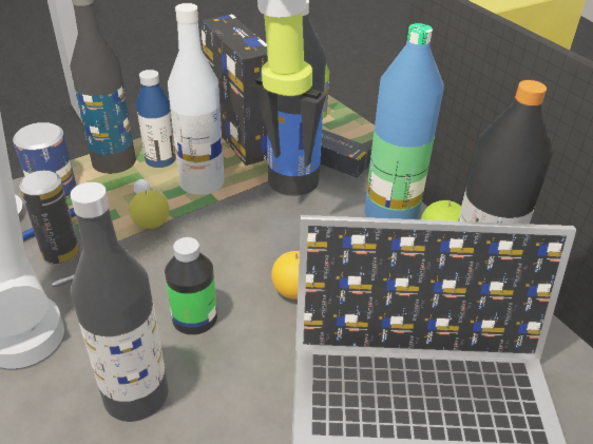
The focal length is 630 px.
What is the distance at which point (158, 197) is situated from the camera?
0.954 m

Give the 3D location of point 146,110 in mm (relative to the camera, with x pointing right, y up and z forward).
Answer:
(-246, 183, 1030)

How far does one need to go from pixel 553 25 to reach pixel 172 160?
1566mm

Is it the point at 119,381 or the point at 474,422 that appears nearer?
the point at 119,381

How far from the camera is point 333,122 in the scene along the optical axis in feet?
4.046

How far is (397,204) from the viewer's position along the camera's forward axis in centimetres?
95.7

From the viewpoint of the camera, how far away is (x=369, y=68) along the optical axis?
108.51 inches

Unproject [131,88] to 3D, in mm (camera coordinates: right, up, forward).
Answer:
(-672, 545, 2564)

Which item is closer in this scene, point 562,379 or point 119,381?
point 119,381

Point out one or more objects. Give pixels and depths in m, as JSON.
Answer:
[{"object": "can", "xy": [44, 152], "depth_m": 0.958}, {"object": "bottle", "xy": [116, 313], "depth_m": 0.606}]

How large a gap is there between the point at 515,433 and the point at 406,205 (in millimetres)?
375

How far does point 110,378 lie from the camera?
669mm

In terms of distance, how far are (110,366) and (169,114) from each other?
522 mm

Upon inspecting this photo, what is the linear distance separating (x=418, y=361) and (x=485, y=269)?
0.147 m

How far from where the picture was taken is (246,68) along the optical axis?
996mm

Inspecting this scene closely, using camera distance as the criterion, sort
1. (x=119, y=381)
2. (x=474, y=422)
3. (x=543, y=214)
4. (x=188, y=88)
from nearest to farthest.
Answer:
(x=119, y=381) < (x=474, y=422) < (x=188, y=88) < (x=543, y=214)

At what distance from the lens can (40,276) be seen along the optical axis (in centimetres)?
89.3

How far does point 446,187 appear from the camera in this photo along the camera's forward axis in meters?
1.389
